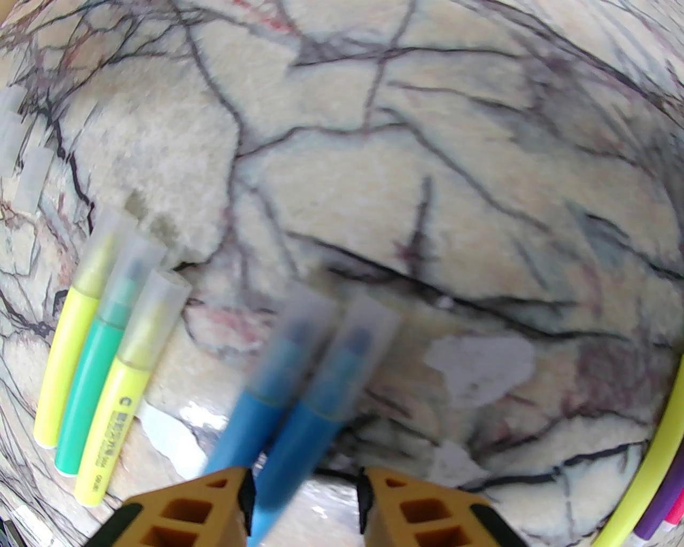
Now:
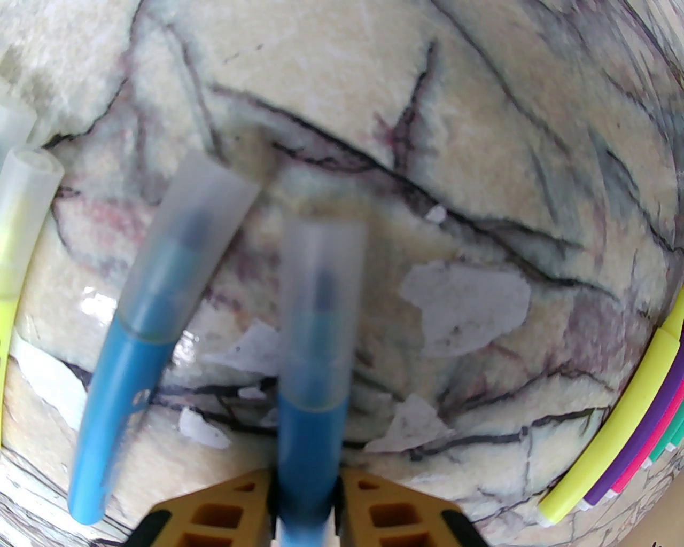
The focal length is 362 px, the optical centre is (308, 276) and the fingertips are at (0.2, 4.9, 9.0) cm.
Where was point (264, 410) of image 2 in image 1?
[334, 455]
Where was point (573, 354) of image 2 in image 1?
[590, 396]
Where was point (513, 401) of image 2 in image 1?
[539, 443]
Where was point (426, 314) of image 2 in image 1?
[448, 376]
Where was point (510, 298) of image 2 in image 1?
[515, 356]
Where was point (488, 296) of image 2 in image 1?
[496, 357]
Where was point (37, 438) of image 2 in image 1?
[143, 485]
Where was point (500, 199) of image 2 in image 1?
[493, 282]
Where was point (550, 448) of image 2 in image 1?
[589, 487]
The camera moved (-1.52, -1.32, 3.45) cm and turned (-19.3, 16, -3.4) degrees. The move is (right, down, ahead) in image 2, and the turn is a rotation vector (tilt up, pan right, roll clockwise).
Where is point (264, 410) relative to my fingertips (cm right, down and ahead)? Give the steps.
Same point in image 1: (334, 455)
Lens distortion: too large to triangulate
Depth by eye ≈ 8.3 cm
Right of the camera ≈ -1.1 cm
Down from the camera ≈ 3.3 cm
Offset = (right, down, depth) - fingertips = (-1.1, 3.3, 8.3) - (0.2, 4.9, 9.0) = (-1.3, -1.6, -0.7) cm
If I closed now, would that point be between the fingertips? maybe
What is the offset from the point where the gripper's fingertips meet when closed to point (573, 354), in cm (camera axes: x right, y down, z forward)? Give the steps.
Same point in image 1: (590, 396)
Lens distortion: too large to triangulate
Depth by eye ≈ 8.4 cm
Right of the camera ≈ 8.1 cm
Down from the camera ≈ 2.4 cm
Offset = (right, down, depth) - fingertips = (8.1, 2.4, 8.4) - (0.2, 4.9, 9.0) = (7.9, -2.5, -0.6) cm
If I closed now, would that point be between the fingertips? no
